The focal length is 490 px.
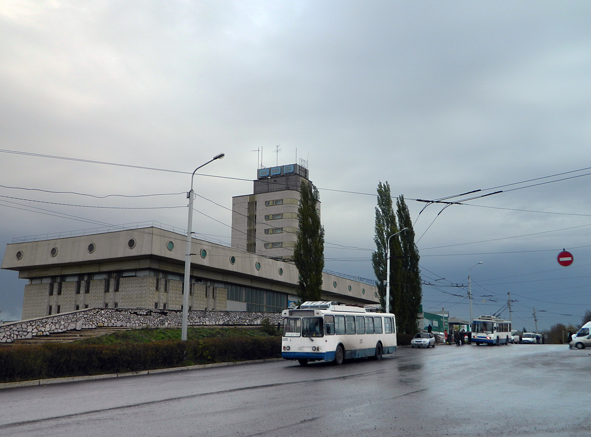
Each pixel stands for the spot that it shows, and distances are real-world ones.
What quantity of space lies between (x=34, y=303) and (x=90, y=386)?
35540 mm

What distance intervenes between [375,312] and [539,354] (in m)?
11.8

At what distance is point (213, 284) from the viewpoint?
4672 cm

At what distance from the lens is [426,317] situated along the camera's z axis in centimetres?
7569

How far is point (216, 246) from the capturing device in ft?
147

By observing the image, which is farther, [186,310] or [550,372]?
[186,310]

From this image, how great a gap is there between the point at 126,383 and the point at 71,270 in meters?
31.6

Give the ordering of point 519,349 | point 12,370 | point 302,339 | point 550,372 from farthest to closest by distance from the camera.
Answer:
1. point 519,349
2. point 302,339
3. point 550,372
4. point 12,370

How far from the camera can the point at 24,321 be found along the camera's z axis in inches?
1061

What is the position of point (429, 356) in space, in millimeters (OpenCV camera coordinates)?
(8038, 8263, 29266)

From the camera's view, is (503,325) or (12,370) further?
(503,325)

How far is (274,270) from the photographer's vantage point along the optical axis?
175 feet

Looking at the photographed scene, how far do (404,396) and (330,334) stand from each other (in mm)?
10199

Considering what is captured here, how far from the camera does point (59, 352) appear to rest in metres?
16.3

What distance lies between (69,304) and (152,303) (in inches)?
356

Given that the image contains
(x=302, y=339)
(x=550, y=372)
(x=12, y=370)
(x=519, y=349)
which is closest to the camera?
(x=12, y=370)

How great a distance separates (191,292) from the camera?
1726 inches

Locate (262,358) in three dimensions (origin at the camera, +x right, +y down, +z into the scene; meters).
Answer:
(-1.80, 7.66, 26.62)

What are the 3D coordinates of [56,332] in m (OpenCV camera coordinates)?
(-13.80, 6.55, 28.14)

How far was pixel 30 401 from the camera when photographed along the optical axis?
11.5 meters

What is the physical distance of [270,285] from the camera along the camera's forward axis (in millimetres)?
55688

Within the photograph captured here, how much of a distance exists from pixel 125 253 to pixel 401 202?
95.1 feet

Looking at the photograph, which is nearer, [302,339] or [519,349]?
[302,339]
